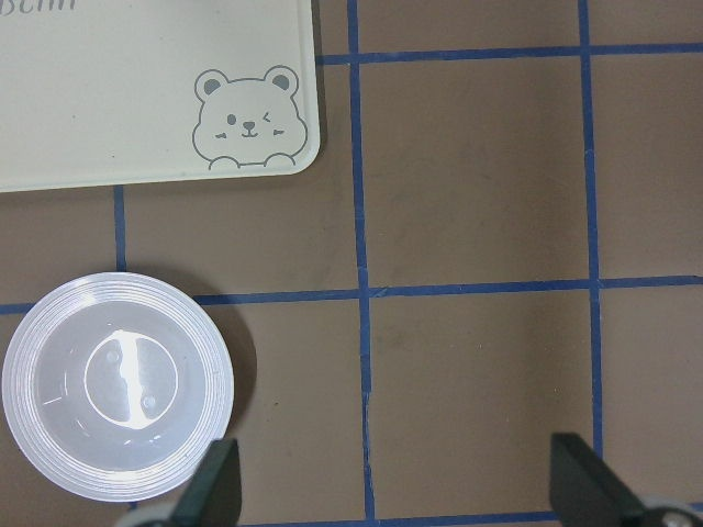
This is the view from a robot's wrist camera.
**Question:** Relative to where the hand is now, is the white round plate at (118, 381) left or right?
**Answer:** Left.

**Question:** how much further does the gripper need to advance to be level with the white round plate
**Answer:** 13.8 inches.

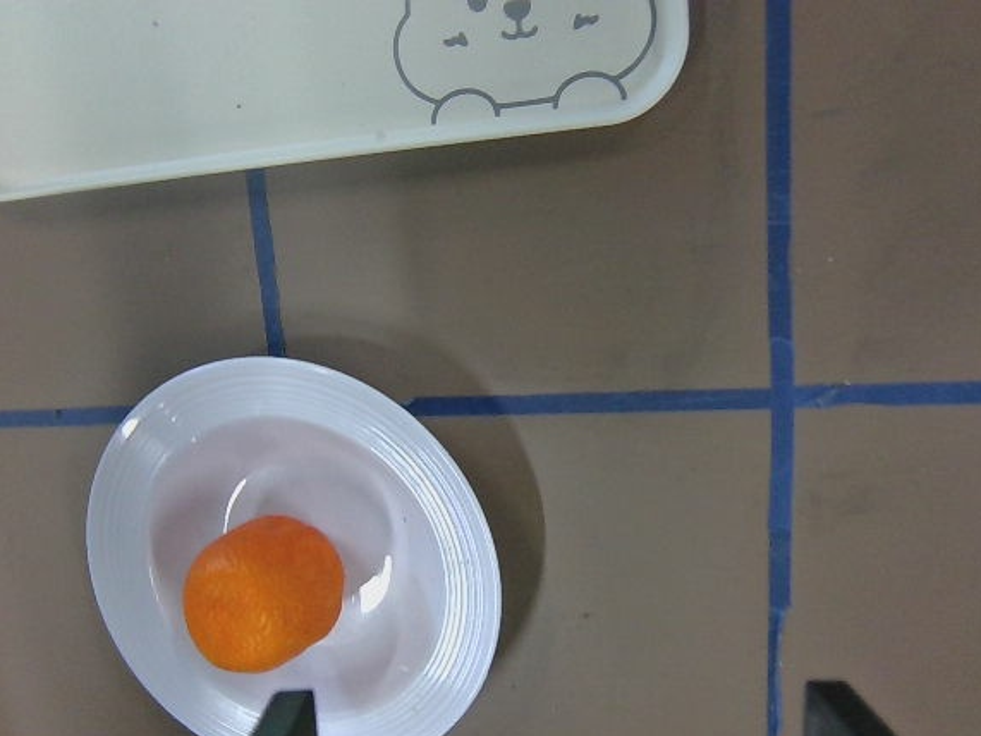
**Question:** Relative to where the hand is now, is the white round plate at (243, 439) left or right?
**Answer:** Left.

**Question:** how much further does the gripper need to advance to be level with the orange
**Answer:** 7.8 inches.

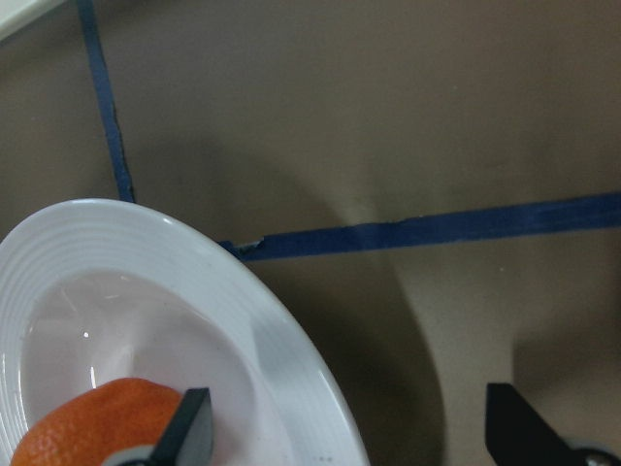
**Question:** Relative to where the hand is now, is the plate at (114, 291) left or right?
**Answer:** Left.

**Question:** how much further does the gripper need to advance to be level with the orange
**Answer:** 0.9 inches.

